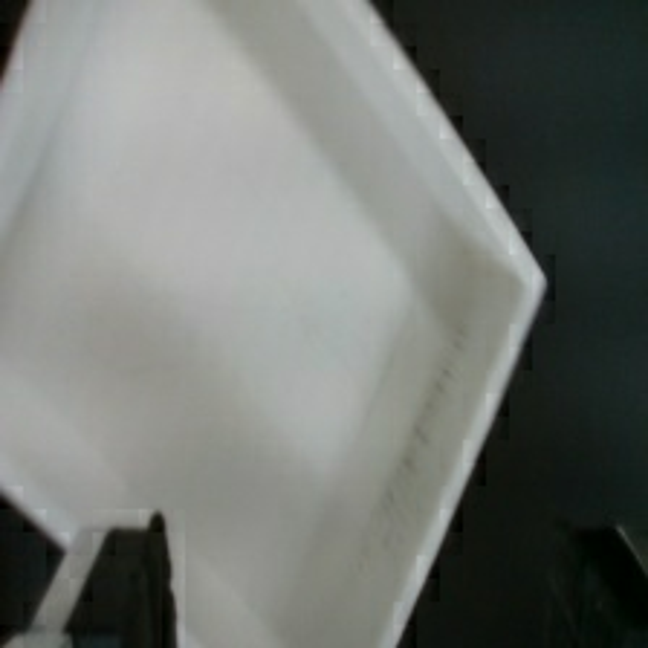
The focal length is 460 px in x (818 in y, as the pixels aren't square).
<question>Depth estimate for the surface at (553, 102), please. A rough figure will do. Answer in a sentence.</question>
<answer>The surface at (553, 102) sits about 0.20 meters away.</answer>
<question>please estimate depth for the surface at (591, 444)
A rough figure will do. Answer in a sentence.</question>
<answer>That's 0.23 meters.</answer>
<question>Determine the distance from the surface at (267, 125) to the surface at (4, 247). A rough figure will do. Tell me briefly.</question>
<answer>About 0.10 meters, straight-line.</answer>
